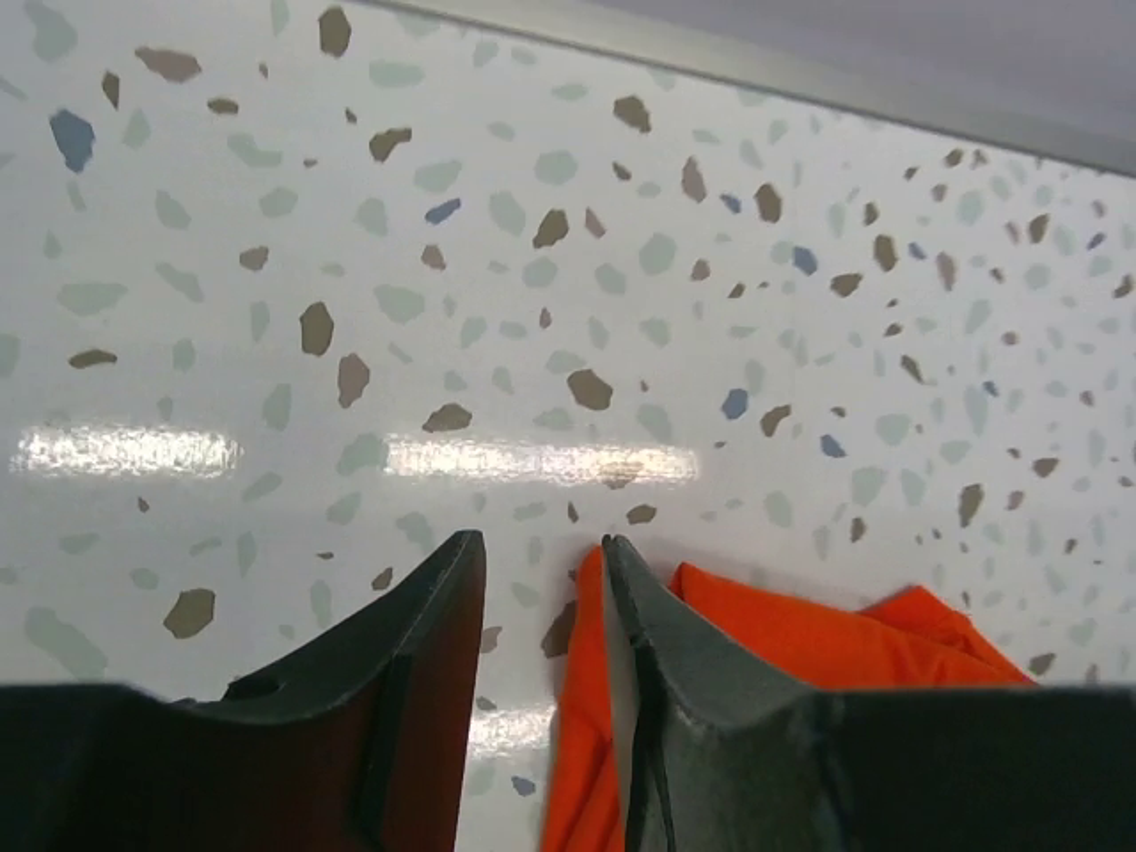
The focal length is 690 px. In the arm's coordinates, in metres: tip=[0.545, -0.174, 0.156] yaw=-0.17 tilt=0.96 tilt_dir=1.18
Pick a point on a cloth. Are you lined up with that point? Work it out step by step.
Cloth: pixel (909, 639)
Spot straight below the gripper: (454, 521)
Error right in the picture ~ 0.217 m
Error up in the picture ~ -0.060 m
Picture right, in the arm's axes = (cos(yaw), sin(yaw)) = (cos(-0.17), sin(-0.17)) = (0.986, -0.169)
Picture up, in the arm's axes = (-sin(yaw), cos(yaw)) = (0.169, 0.986)
Move = error right * picture right + error up * picture up = 0.217 * (0.986, -0.169) + (-0.060) * (0.169, 0.986) = (0.204, -0.096) m
Target = tip + move = (0.545, -0.174) + (0.204, -0.096) = (0.749, -0.270) m
Distance to move = sqrt(0.204**2 + (-0.096)**2) = 0.225 m
Lined up (within 0.02 m)? 0.225 >= 0.02, so no
